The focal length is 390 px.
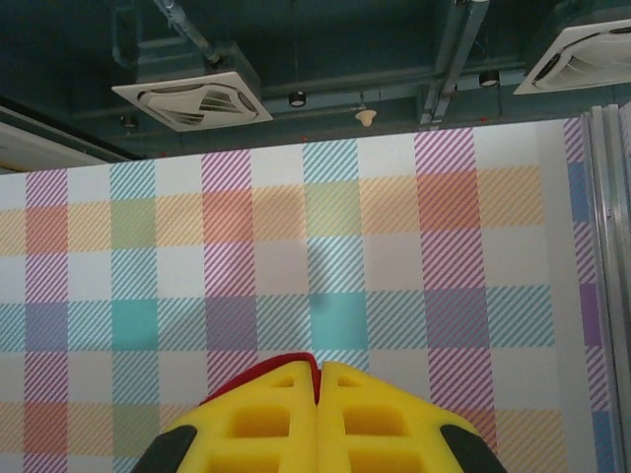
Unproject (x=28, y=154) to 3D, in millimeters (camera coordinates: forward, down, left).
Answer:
(3245, -709, 2392)

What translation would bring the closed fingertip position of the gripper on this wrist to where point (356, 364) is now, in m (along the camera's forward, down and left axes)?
(0.497, 0.157, -0.068)

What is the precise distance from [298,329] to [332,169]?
25.8cm

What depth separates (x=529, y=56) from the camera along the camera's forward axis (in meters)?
2.899

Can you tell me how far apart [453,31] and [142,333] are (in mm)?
3061

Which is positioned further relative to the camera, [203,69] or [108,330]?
[203,69]

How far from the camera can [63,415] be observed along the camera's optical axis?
66.9 cm

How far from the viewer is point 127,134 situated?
145.92 inches

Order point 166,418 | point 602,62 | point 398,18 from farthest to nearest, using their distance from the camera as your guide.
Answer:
point 398,18 → point 602,62 → point 166,418

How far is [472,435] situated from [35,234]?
0.832m

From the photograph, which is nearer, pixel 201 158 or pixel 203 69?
pixel 201 158

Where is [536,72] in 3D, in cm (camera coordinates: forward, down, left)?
(278.4, -120.2, -163.9)

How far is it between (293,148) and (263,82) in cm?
312.0

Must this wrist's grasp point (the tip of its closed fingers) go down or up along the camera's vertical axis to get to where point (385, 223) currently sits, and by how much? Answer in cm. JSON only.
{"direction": "up", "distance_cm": 5.8}

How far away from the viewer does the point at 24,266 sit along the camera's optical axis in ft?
2.305

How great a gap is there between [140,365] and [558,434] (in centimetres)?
64.7

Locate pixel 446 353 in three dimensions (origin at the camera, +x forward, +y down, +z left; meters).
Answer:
(0.569, 0.170, -0.199)

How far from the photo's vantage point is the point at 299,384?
79 mm

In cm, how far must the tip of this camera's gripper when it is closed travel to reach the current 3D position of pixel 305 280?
52.0

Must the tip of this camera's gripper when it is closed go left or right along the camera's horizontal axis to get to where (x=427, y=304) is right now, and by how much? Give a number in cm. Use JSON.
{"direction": "right", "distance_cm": 17.2}

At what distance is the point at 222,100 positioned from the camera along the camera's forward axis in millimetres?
2985

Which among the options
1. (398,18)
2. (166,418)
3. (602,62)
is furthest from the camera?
(398,18)

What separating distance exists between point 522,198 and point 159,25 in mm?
2746

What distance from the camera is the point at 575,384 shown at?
0.537 m

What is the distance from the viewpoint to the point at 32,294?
0.696 metres

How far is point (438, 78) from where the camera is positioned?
3.486 metres

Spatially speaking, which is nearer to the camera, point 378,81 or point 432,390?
point 432,390
